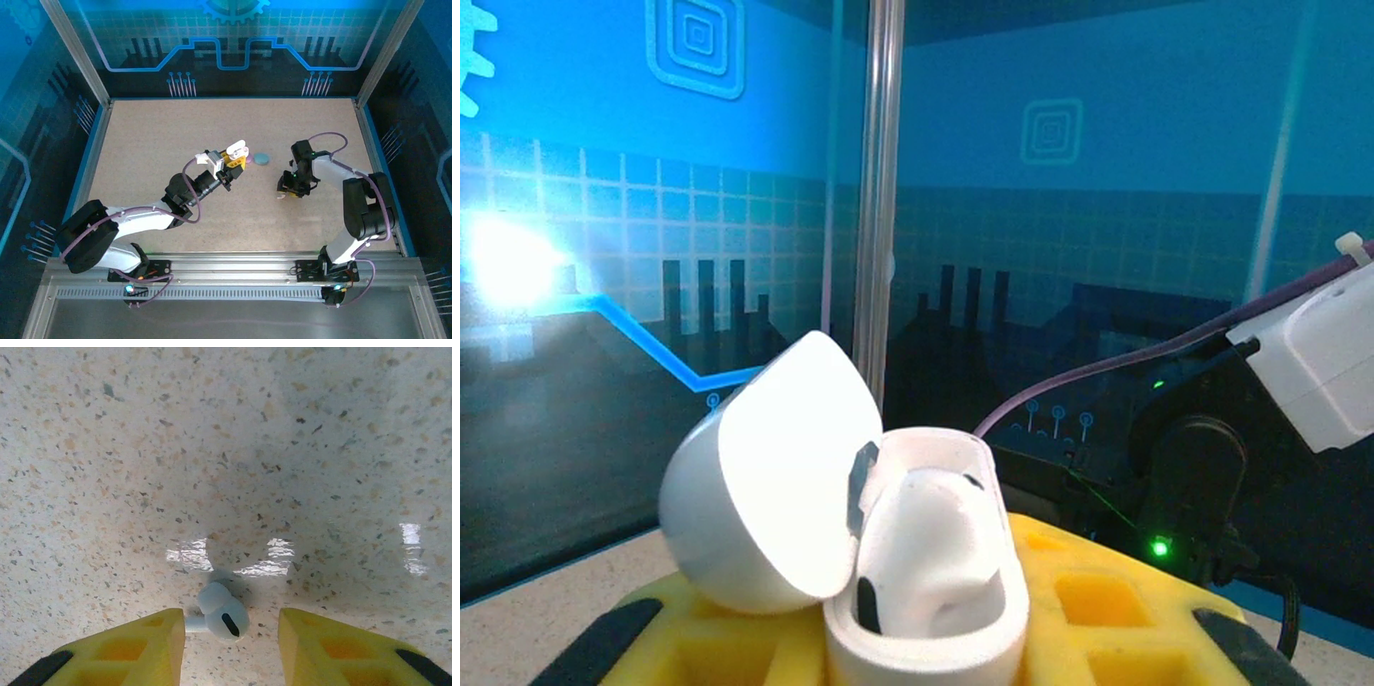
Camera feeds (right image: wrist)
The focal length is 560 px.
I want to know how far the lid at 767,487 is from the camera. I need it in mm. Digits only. 63
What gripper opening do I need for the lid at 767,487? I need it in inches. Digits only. 1.0
